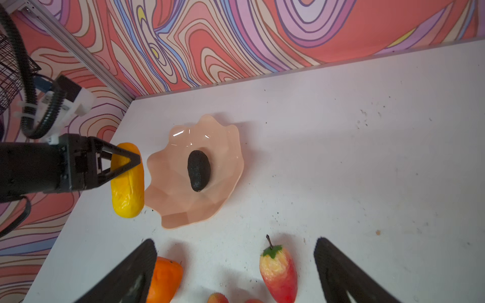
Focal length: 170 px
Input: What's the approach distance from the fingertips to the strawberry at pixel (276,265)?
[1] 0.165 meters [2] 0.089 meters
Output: [2] 0.089 meters
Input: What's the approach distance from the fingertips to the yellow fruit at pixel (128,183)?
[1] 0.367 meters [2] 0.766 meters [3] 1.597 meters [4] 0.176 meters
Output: [4] 0.176 meters
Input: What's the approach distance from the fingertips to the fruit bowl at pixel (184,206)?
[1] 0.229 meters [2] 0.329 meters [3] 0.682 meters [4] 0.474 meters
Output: [1] 0.229 meters
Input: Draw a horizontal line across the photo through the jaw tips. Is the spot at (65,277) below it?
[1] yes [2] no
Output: [1] yes
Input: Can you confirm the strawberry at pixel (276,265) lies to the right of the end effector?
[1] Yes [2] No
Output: [1] Yes
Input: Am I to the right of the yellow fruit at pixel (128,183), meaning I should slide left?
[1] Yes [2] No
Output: [1] Yes
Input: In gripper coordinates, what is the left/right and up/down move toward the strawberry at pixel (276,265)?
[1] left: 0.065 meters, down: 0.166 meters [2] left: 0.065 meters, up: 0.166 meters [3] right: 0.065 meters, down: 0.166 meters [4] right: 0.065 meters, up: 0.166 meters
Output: [3] right: 0.065 meters, down: 0.166 meters
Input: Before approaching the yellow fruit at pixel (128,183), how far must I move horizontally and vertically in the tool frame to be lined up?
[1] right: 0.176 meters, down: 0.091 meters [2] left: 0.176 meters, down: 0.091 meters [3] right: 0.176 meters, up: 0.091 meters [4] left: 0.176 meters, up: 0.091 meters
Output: [2] left: 0.176 meters, down: 0.091 meters
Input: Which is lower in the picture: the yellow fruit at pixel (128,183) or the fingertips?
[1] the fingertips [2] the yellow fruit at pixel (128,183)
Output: [1] the fingertips
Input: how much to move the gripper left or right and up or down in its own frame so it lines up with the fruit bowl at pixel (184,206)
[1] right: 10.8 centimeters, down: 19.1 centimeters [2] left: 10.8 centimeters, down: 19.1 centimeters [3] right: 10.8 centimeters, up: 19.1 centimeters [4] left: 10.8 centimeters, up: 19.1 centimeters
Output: [2] left: 10.8 centimeters, down: 19.1 centimeters
